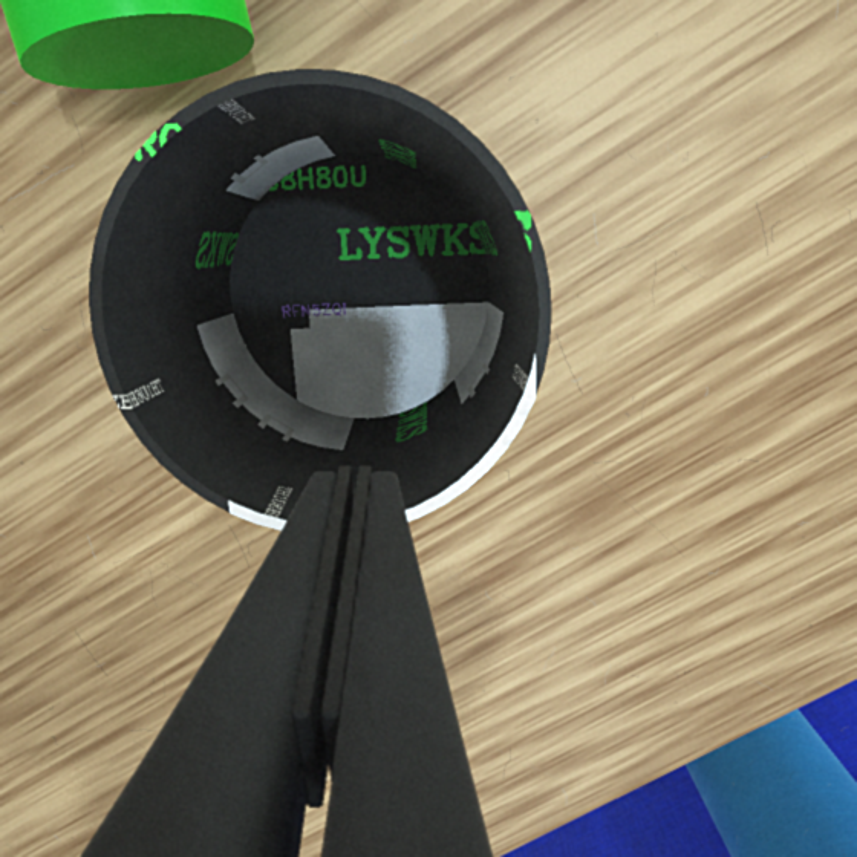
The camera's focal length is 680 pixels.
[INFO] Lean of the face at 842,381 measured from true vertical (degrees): 90
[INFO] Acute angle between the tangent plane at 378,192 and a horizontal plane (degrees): 0
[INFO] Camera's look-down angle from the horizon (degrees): 75
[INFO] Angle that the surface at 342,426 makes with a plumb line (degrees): 2
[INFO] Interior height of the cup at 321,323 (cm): 7
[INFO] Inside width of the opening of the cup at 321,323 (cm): 8
